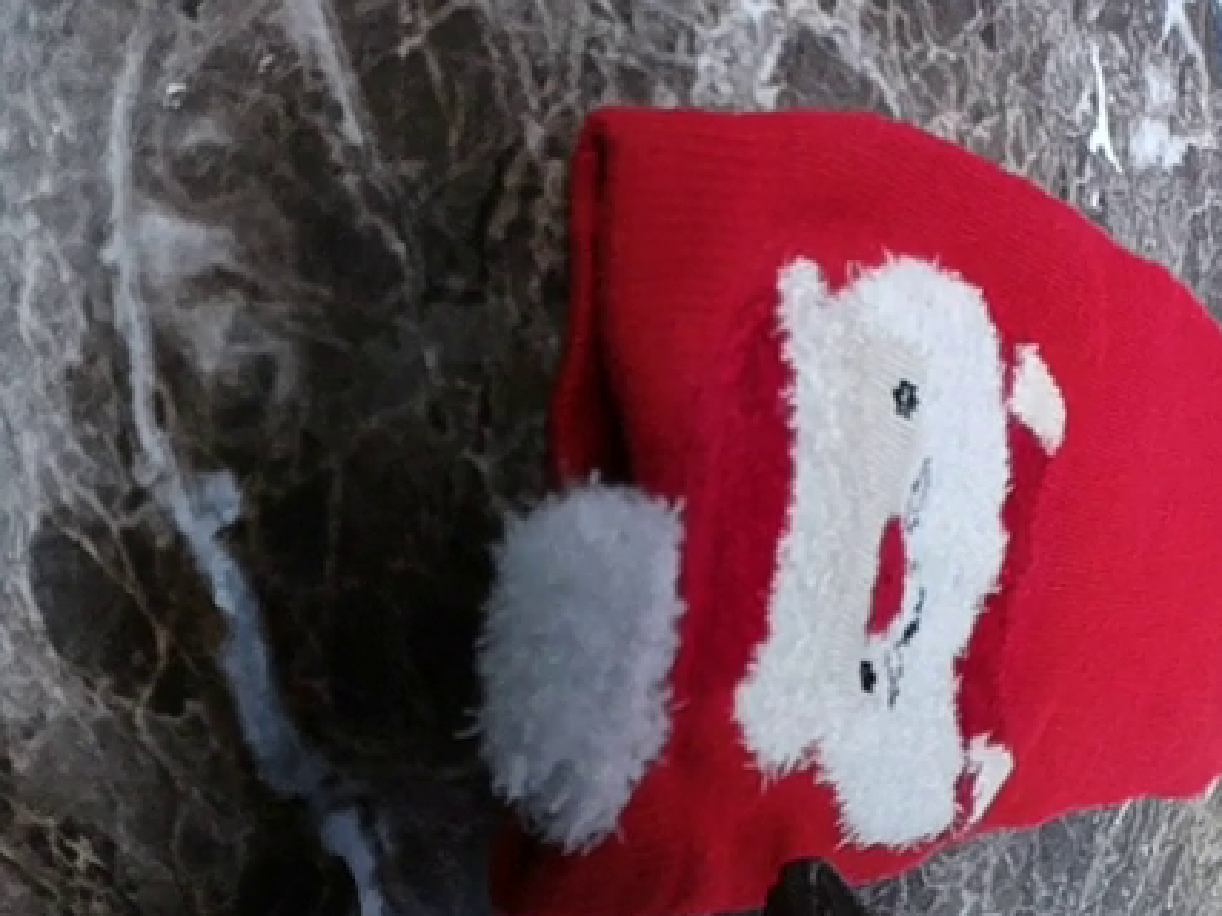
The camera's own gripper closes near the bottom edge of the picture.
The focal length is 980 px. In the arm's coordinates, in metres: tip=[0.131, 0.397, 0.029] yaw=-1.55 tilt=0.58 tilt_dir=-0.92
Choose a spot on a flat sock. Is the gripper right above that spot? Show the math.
Flat sock: at (1100, 530)
Spot straight below the gripper: (560, 901)
Offset right in the picture ≈ 0.082 m
Offset up in the picture ≈ 0.023 m
Picture right, in the arm's axes = (cos(yaw), sin(yaw)) = (cos(-1.55), sin(-1.55)) = (0.021, -1.000)
Picture up, in the arm's axes = (-sin(yaw), cos(yaw)) = (1.000, 0.021)
Move = offset right · picture right + offset up · picture up = 0.082 · (0.021, -1.000) + 0.023 · (1.000, 0.021) = (0.025, -0.082) m
Goal = tip + move = (0.131, 0.397) + (0.025, -0.082) = (0.156, 0.315) m
Length of the move = √(0.025² + (-0.082)²) = 0.086 m
Lined up (within 0.02 m)? 0.086 ≥ 0.02, so no
